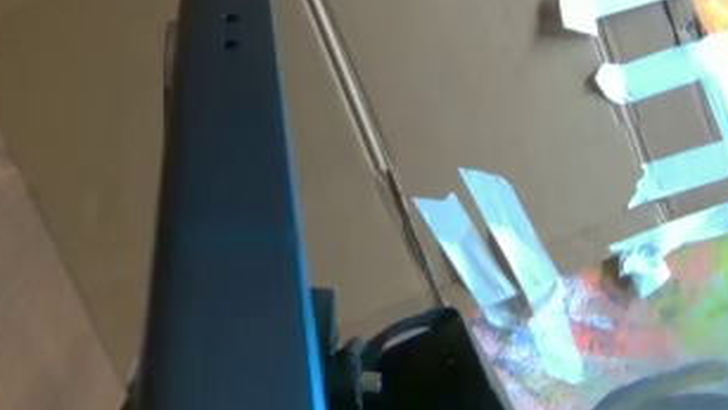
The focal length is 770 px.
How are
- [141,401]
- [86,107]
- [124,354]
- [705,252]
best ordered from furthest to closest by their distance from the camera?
[705,252], [124,354], [86,107], [141,401]

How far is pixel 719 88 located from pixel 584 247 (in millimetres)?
259

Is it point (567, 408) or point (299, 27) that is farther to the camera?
point (567, 408)

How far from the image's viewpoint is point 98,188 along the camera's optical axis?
979mm

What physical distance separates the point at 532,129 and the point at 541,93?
4.6cm

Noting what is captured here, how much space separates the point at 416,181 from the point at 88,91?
0.439 meters

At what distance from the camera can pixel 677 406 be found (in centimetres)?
115.2

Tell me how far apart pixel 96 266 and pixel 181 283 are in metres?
0.993

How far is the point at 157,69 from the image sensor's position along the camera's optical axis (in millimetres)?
948

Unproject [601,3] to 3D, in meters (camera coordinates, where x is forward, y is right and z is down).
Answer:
(0.993, 0.288, -0.251)

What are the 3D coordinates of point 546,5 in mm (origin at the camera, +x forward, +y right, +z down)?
(985, 221, -248)

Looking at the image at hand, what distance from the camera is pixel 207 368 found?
0.068 m

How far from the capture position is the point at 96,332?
3.326 feet

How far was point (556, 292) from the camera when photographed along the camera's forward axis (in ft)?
3.567

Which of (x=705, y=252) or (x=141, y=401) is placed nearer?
(x=141, y=401)

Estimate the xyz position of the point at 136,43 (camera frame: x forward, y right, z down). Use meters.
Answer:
(0.937, -0.289, -0.204)

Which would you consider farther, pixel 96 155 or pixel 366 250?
pixel 366 250

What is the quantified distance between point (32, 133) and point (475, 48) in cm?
58.1

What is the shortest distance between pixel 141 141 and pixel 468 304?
1.590 feet

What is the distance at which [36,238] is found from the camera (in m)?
0.928

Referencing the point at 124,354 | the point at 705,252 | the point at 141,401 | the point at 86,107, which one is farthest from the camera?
the point at 705,252

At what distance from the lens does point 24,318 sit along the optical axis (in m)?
0.822

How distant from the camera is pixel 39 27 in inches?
36.28
